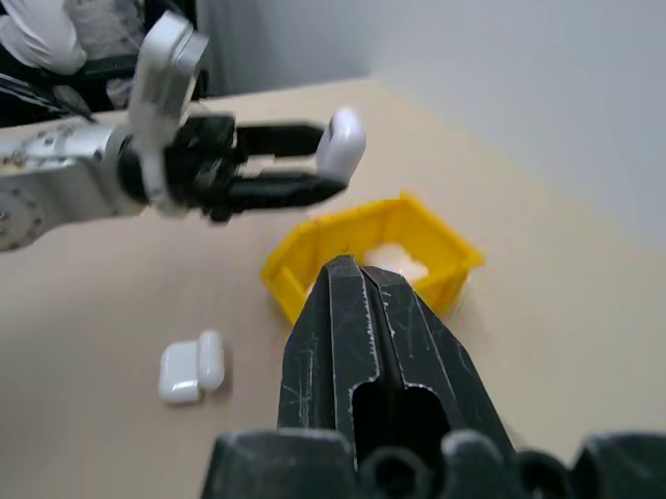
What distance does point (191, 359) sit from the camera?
1.134 ft

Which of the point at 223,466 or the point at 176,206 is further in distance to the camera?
the point at 176,206

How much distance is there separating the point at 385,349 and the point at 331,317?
10mm

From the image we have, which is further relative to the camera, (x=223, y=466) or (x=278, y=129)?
(x=278, y=129)

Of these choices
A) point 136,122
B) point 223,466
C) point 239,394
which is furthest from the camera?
point 239,394

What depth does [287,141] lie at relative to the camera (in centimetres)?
31.6

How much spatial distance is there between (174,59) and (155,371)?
25.0cm

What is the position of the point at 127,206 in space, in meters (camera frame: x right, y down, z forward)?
(-0.147, -0.032, 0.301)

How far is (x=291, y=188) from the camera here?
26.2cm

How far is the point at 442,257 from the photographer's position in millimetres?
411

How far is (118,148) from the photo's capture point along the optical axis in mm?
277

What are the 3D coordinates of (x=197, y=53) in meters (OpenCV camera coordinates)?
(-0.071, -0.107, 0.223)

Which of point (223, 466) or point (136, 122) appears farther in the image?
point (136, 122)

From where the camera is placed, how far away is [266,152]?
323 millimetres

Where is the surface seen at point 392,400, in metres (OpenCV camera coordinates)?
(0.009, 0.022, 0.059)

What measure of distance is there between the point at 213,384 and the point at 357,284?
0.954 ft

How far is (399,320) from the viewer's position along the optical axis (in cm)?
6.8

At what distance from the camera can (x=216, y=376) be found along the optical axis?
33.2 cm

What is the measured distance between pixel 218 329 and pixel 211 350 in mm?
39

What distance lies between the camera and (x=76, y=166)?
10.40 inches

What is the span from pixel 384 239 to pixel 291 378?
1.295 ft

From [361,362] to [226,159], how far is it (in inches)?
9.58

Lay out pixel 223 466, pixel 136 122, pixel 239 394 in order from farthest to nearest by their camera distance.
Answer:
pixel 239 394
pixel 136 122
pixel 223 466
